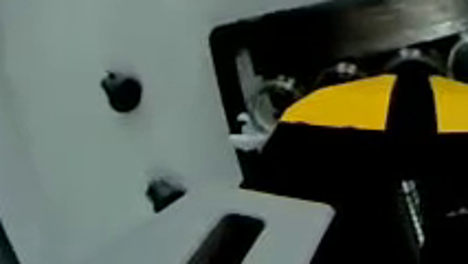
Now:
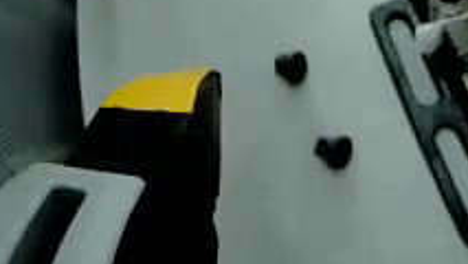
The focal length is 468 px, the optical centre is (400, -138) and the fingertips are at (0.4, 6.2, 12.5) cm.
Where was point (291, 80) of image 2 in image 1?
[119, 107]
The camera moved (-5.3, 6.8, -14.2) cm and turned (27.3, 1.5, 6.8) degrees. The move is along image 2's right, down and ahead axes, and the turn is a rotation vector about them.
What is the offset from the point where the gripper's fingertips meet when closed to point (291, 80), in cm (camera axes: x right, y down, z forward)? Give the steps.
Same point in image 1: (119, 107)
Lens distortion: too large to triangulate
Depth by eye ~ 23.1 cm
Right of the camera ~ -6.0 cm
Down from the camera ~ 11.9 cm
From the fingertips = (right, down, depth) - fingertips = (-6.0, 11.9, 23.1) - (0.4, 6.2, 12.5) = (-6.4, 5.7, 10.6) cm
Between the fingers? no
